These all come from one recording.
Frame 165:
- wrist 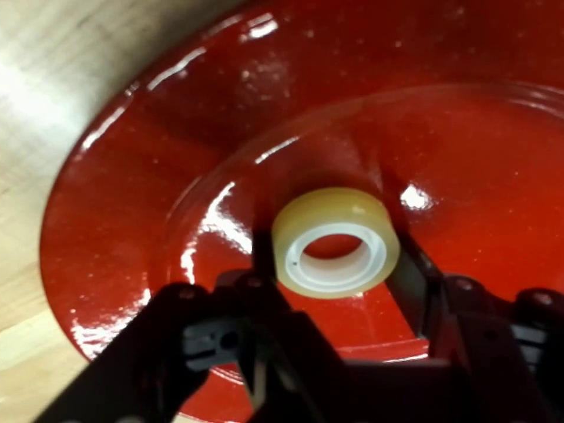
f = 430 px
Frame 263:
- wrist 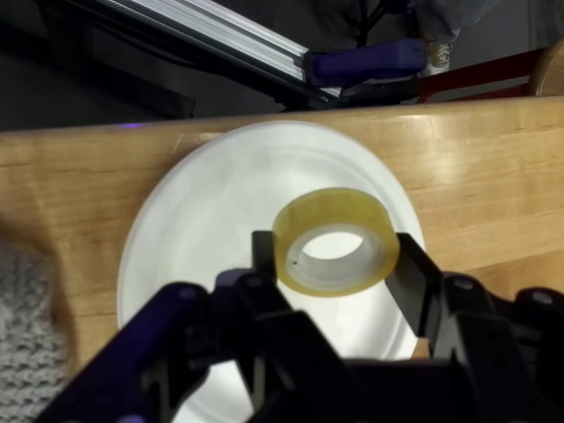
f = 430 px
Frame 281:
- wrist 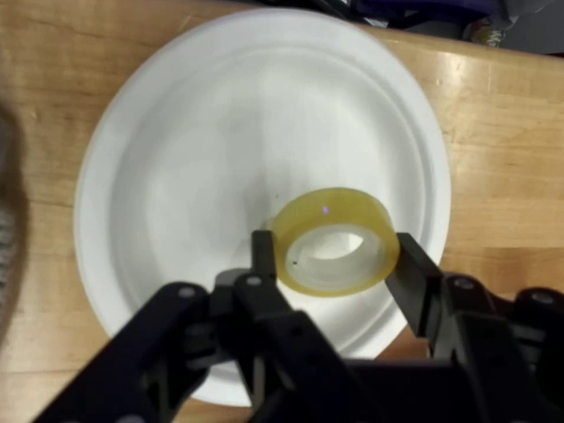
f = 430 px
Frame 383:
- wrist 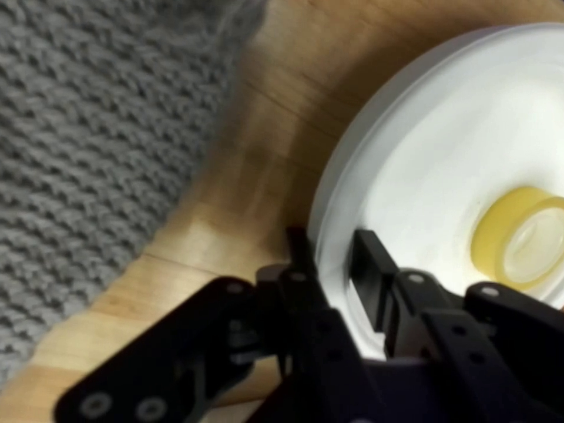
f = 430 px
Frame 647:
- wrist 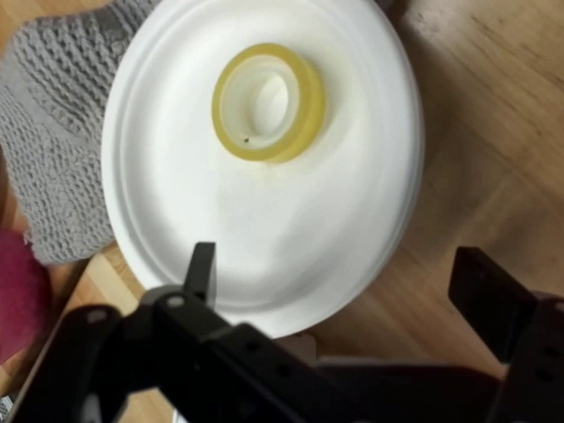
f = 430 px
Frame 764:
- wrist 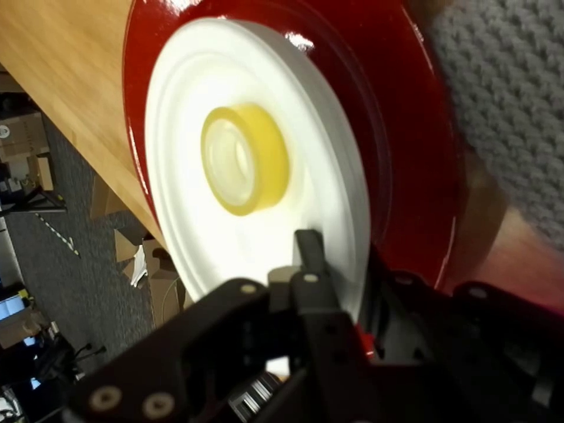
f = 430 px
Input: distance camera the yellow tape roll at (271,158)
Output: 17.9 centimeters
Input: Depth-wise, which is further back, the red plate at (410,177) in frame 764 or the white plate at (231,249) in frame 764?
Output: the white plate
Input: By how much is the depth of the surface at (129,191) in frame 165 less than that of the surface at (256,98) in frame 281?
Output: 2.5 centimeters
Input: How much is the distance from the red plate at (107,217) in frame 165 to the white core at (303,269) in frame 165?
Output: 7.2 centimeters
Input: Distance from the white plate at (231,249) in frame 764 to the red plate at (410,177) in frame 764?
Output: 9.9 centimeters
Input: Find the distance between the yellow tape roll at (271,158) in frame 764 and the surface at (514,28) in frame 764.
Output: 9.4 centimeters
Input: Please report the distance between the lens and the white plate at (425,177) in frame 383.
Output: 16.6 centimeters
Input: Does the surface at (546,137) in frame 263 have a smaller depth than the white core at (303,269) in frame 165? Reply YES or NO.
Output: NO
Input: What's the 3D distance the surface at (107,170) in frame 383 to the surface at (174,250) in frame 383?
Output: 4.5 centimeters
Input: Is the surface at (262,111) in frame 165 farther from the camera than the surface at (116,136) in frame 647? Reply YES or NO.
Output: NO
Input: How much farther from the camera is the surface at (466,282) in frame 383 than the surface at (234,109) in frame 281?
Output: 3.6 centimeters
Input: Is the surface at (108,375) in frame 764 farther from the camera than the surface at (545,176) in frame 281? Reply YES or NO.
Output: NO
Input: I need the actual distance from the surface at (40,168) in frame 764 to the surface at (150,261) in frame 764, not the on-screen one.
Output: 216.0 centimeters
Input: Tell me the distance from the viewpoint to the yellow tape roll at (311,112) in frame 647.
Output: 15.7 centimeters
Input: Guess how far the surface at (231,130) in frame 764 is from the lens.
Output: 18.3 centimeters
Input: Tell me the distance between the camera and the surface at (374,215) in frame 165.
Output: 14.9 centimeters
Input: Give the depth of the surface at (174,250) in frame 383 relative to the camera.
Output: 15.6 centimeters
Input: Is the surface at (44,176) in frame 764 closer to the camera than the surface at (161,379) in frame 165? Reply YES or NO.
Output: NO
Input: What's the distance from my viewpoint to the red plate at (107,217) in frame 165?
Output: 14.5 centimeters
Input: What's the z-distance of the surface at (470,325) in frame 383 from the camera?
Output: 10.1 centimeters
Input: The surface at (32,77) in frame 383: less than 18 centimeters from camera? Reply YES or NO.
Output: YES
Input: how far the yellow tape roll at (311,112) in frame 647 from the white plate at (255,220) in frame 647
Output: 5.3 centimeters
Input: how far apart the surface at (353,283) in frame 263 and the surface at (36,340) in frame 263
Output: 12.5 centimeters
